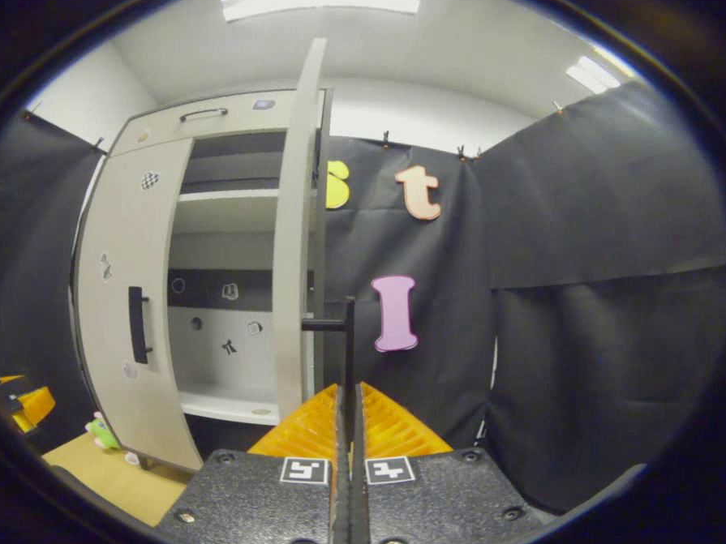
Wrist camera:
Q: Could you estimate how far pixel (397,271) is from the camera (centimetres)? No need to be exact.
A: Roughly 97 cm.
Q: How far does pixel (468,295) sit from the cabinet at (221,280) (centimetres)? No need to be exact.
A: Roughly 90 cm.
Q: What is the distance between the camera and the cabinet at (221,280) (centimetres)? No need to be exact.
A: Roughly 63 cm.
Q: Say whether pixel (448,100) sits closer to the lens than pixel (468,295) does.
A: No.
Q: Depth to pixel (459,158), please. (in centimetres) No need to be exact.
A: Roughly 114 cm.
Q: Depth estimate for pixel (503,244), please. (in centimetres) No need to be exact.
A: Roughly 96 cm.
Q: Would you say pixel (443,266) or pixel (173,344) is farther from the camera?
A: Pixel (443,266).
